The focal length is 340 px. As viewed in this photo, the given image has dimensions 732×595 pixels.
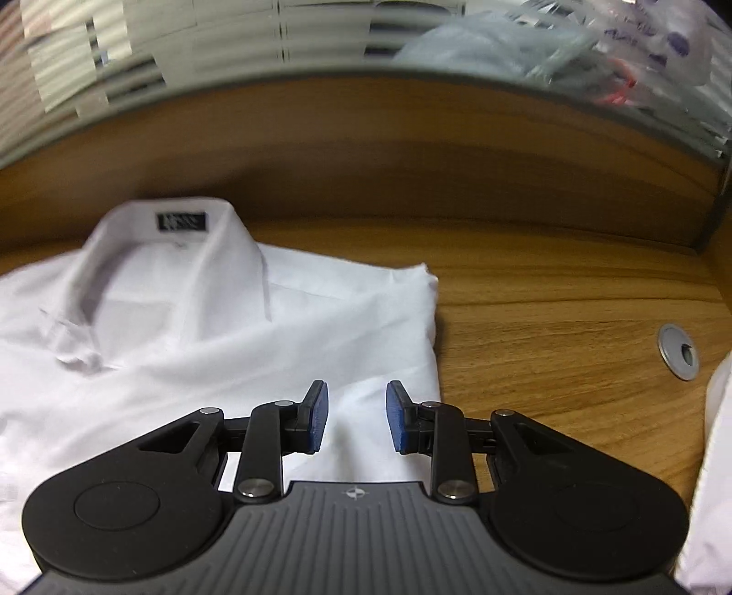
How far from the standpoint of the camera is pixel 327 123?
270mm

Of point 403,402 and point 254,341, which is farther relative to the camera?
point 254,341

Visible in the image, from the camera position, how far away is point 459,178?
0.313 m

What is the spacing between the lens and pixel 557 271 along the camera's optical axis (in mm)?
307

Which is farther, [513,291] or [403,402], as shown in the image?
[513,291]

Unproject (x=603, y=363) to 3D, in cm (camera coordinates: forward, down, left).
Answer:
(24.0, 5.2, -21.6)

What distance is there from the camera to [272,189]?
1.055 feet

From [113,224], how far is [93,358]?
0.490ft

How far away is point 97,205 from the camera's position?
30.7 centimetres

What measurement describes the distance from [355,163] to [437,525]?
0.303m

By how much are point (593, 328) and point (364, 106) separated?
0.937 feet

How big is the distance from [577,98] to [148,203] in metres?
0.451

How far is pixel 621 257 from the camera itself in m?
0.322

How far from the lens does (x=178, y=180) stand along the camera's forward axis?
0.301 meters

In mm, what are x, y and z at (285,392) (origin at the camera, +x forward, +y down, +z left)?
(221, 59, 47)

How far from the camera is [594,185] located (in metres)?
0.301

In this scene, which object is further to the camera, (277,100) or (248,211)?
(248,211)
